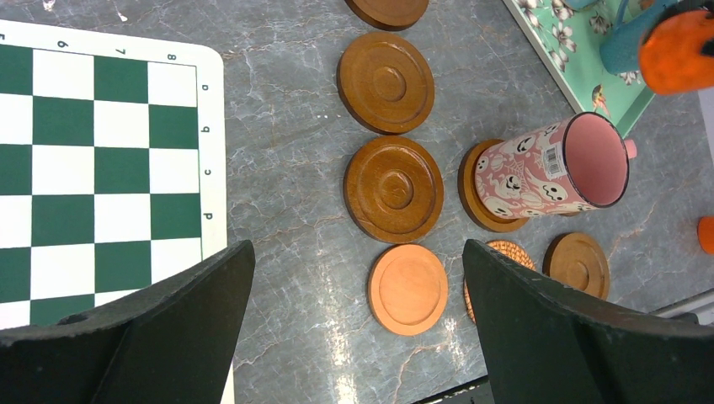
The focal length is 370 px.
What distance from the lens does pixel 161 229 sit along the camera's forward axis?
0.289 meters

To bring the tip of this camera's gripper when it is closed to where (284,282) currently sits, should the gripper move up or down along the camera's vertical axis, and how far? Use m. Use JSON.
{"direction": "down", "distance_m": 0.051}

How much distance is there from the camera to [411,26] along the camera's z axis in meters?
0.411

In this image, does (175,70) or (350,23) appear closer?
(175,70)

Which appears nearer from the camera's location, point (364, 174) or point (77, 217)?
point (77, 217)

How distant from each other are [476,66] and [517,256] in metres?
0.232

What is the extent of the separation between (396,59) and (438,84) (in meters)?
0.060

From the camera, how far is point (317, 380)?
0.324 m

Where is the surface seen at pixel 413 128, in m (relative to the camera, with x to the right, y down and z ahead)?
(0.053, -0.079, 0.384)

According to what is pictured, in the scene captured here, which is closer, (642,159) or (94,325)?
(94,325)

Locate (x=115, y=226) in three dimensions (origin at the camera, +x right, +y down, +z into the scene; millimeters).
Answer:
(-189, 18, 276)

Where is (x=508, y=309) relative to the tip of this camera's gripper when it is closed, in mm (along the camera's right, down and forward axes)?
(44, 12, -45)

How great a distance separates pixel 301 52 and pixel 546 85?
1.097 feet

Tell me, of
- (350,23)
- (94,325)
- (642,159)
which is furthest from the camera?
(642,159)

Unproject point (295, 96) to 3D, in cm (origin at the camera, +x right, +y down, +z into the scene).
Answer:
(-6.5, -10.2, 34.7)

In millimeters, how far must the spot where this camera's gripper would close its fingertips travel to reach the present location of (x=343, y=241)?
201

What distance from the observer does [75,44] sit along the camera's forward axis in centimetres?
28.0

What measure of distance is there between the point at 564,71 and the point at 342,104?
0.338 m

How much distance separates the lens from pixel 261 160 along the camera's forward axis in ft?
1.075

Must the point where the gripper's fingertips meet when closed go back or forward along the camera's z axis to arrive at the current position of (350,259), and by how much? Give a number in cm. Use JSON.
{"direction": "forward", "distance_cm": 20.0}

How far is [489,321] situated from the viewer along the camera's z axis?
0.119 meters

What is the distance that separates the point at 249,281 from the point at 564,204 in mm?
288

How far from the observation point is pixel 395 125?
375 mm

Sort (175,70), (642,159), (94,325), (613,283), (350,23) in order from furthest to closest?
(642,159)
(613,283)
(350,23)
(175,70)
(94,325)

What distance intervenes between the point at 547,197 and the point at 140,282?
13.72 inches

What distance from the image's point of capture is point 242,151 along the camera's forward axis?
32.2 cm

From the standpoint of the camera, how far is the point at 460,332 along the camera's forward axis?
389mm
